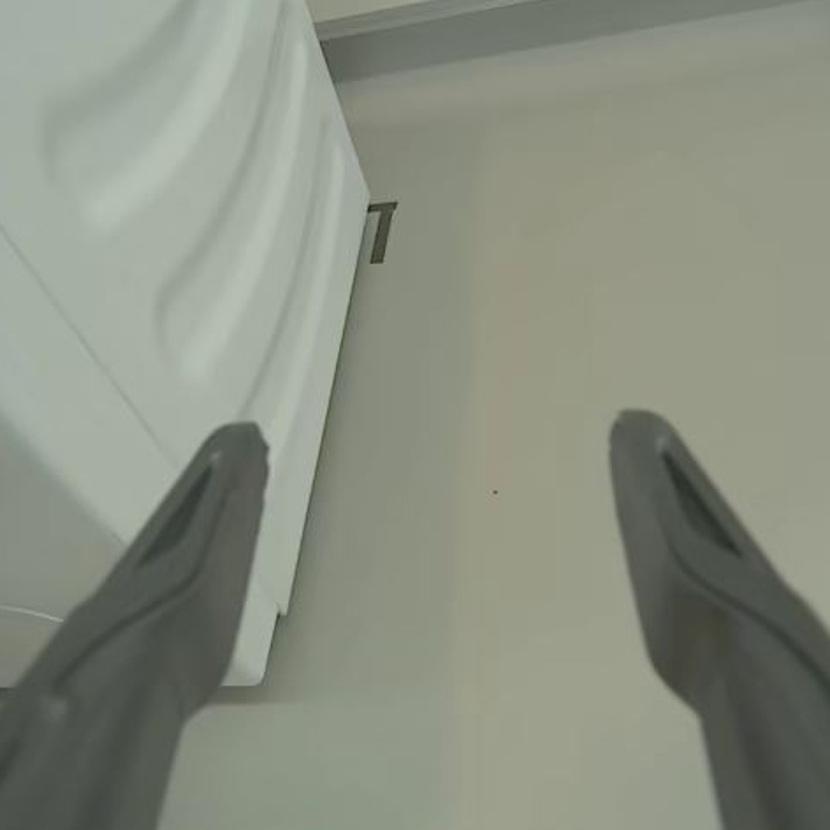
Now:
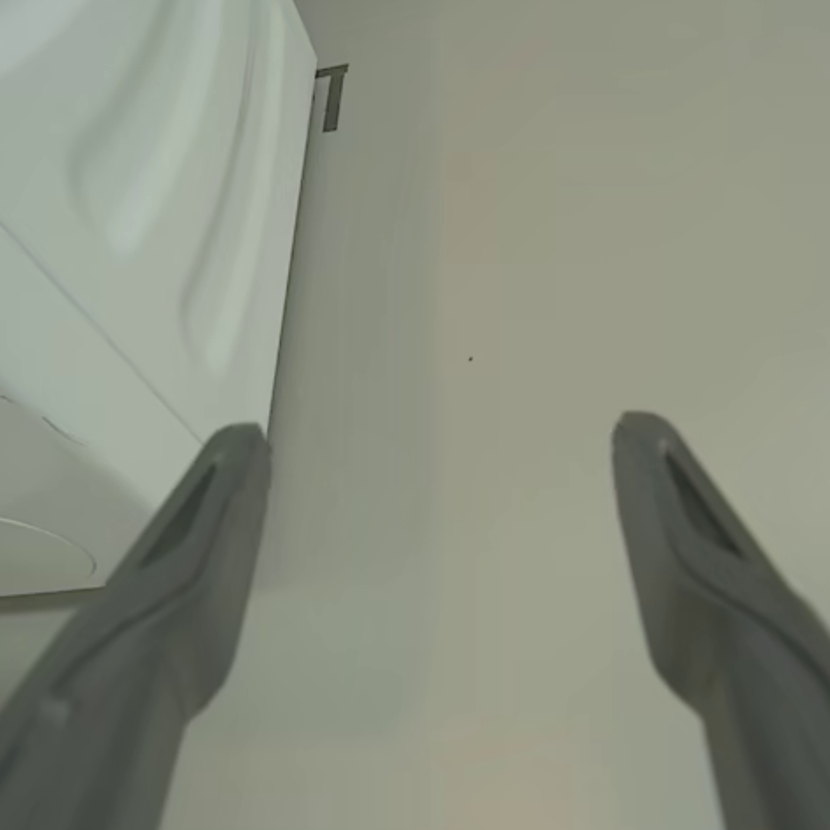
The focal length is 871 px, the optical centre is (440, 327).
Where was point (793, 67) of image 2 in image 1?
[812, 240]
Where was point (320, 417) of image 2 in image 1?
[350, 543]
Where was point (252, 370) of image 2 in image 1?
[291, 489]
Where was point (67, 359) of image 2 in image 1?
[138, 478]
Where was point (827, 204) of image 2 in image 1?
out of view
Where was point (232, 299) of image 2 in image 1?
[280, 422]
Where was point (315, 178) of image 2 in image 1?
[360, 306]
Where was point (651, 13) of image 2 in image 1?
[681, 177]
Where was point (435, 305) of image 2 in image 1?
[465, 438]
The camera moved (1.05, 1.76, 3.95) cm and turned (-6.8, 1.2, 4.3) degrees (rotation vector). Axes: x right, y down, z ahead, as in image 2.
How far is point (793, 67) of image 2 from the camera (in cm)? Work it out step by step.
In image 1: (812, 240)
Lens distortion: small
With the camera's turn undone = (812, 240) rotated by (6.8, -1.2, -4.3) degrees = (787, 108)
Shift in y = 108 - 67 = 41 px
Pixels from centre = 108 - 327 = -219 px
Depth = (focal length × move down - pixels from centre × move ahead) / shift = (871 × 1.76 - (-219) × 3.95) / 41 = (1532.96 - (-865.05)) / 41 = 2398.01 / 41 = 58.5 cm
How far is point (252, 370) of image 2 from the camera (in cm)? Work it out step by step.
In image 1: (291, 489)
Lens distortion: small
With the camera's turn undone = (291, 489) rotated by (6.8, -1.2, -4.3) degrees = (283, 396)
Shift in x = 283 - 252 = 31 px
Pixels from centre = 283 - 440 = -157 px
Depth = (focal length × move right - pixels from centre × move ahead) / shift = (871 × 1.05 - (-157) × 3.95) / 31 = (914.55 - (-620.15)) / 31 = 1534.7 / 31 = 49.5 cm
